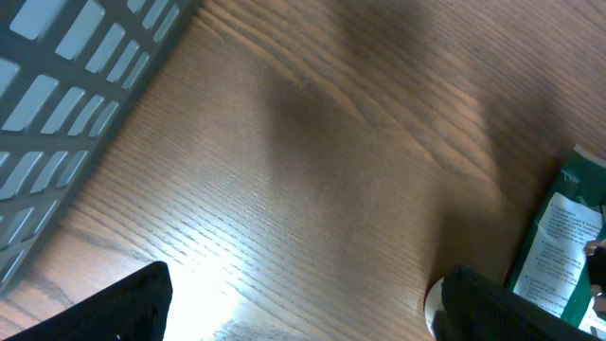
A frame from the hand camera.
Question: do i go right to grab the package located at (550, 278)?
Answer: Yes.

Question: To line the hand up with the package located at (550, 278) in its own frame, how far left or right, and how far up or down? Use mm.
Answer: Move the gripper 213 millimetres right and 128 millimetres down.

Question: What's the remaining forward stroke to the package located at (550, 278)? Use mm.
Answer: Around 126 millimetres to go.

